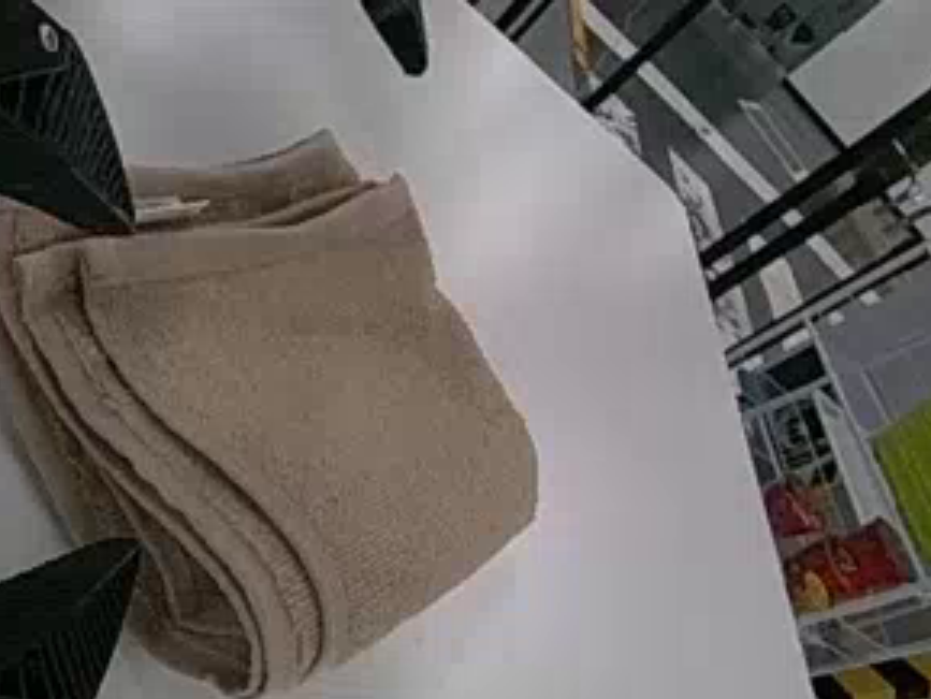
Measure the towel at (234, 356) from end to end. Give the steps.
Real size: about 18.7 cm
Edges: (143, 172), (374, 640)
Size in the image = sqrt((374 - 143)^2 + (640 - 172)^2) = 522 px
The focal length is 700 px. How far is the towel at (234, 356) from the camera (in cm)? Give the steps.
Depth = focal length * real size / size in the image = 700 * 18.7 / 522 = 25.1 cm
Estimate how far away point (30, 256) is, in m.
0.21
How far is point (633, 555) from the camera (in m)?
0.40
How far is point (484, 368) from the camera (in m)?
0.32
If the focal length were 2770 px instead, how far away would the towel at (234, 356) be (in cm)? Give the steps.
Depth = focal length * real size / size in the image = 2770 * 18.7 / 522 = 99.2 cm
